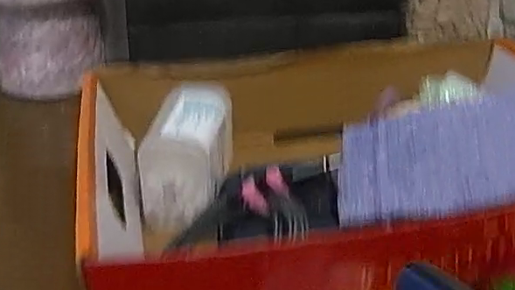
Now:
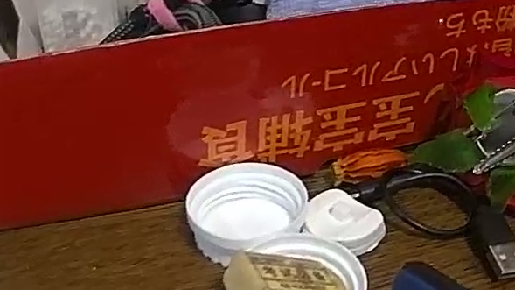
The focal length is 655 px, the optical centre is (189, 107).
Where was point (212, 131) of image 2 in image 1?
out of view
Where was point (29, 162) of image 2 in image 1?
out of view
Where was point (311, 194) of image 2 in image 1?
out of view
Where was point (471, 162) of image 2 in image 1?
out of view
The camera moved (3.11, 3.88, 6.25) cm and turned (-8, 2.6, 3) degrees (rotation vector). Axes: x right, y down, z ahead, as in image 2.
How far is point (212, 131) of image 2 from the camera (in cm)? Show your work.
In image 1: out of view, so can't triangulate
Depth by eye ≈ 22.8 cm
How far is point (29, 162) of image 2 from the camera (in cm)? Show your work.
In image 1: out of view, so can't triangulate
Depth by eye ≈ 22.3 cm
